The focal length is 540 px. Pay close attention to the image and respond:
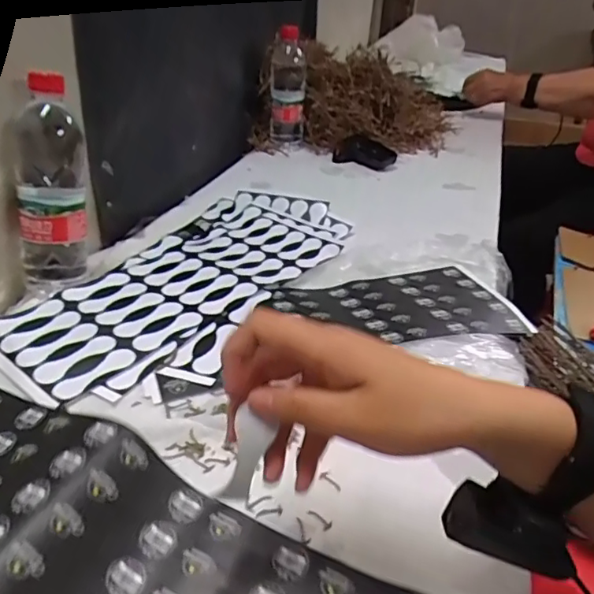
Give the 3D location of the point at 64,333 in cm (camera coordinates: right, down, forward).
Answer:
(-21.8, 3.4, 50.8)

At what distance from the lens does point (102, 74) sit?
601 mm

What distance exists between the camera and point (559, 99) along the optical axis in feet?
3.90

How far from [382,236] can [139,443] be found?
2.524 ft

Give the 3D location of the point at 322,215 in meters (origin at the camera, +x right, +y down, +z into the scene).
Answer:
(0.036, -0.115, 0.765)

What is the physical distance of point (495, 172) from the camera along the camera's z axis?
929mm

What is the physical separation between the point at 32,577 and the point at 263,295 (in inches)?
13.53

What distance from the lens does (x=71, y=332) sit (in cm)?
50.8

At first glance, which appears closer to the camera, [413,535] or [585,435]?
[585,435]

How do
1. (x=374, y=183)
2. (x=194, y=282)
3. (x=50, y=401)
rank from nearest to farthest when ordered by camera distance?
(x=50, y=401) → (x=194, y=282) → (x=374, y=183)

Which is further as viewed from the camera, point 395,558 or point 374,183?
point 374,183

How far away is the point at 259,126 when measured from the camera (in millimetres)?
1054

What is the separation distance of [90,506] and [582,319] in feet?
3.49

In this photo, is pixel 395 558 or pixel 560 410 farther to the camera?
pixel 395 558

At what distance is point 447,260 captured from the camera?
695 mm

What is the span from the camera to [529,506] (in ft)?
0.94

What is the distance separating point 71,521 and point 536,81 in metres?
1.26

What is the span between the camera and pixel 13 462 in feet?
1.22

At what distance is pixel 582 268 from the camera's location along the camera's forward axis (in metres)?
1.10

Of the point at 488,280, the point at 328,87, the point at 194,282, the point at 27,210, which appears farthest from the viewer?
the point at 328,87

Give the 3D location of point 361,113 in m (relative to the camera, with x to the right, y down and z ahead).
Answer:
(0.126, -0.362, 1.068)

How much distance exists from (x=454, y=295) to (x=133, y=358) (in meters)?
0.36

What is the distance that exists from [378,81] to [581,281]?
0.57 meters
